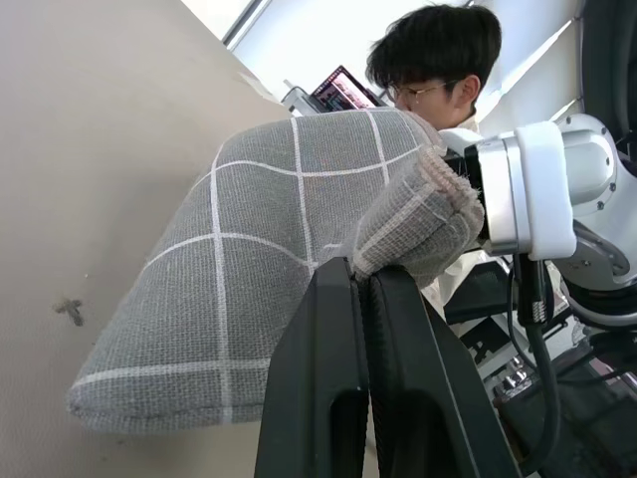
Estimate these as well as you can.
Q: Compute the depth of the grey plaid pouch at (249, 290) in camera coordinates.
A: roughly 11.0cm
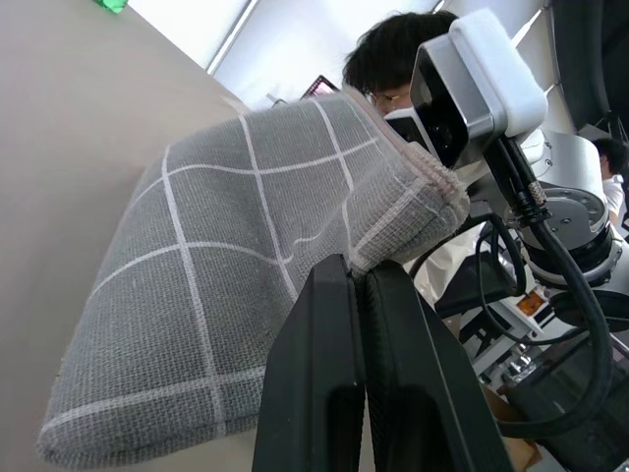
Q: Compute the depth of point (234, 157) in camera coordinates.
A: roughly 16.1cm
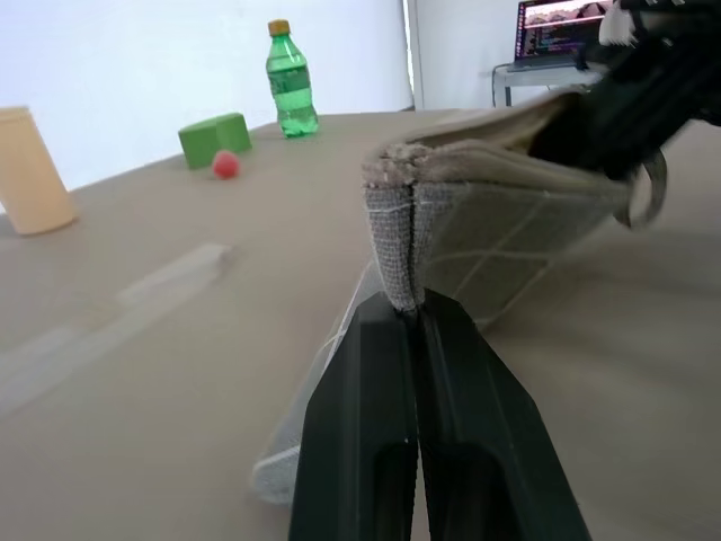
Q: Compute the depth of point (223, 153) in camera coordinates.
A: roughly 56.6cm
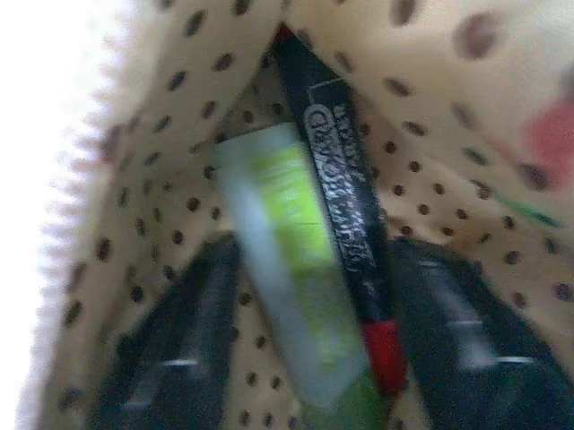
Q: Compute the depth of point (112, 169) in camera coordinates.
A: roughly 6.0cm
